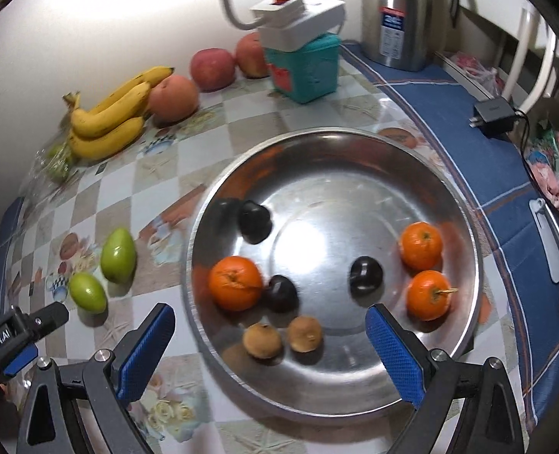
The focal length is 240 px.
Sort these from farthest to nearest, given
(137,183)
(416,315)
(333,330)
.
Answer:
(137,183) > (333,330) > (416,315)

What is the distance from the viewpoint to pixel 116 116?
0.254m

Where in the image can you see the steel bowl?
(473,244)

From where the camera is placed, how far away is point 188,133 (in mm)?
273

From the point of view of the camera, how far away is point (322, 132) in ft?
0.657

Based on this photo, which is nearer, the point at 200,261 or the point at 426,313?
the point at 426,313

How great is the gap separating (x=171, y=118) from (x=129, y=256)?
0.659 ft

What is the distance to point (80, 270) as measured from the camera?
21.0 centimetres

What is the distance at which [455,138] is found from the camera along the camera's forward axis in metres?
0.224

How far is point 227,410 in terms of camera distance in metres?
0.138

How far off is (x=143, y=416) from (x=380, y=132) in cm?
38.1

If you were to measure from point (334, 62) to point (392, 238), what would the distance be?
0.718 feet

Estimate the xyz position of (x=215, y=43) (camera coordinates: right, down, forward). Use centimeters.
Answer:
(-10.6, -32.6, 31.0)

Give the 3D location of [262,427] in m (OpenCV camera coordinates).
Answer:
(-0.011, 0.150, 0.130)

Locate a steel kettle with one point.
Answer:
[400,17]

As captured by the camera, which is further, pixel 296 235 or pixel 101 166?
pixel 101 166

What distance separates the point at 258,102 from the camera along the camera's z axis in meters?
0.283

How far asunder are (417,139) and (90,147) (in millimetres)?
461

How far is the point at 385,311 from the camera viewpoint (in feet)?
0.319

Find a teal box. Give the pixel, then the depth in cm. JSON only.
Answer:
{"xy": [304, 71], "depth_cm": 22.6}

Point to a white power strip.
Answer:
(296, 17)

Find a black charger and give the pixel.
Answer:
(494, 115)
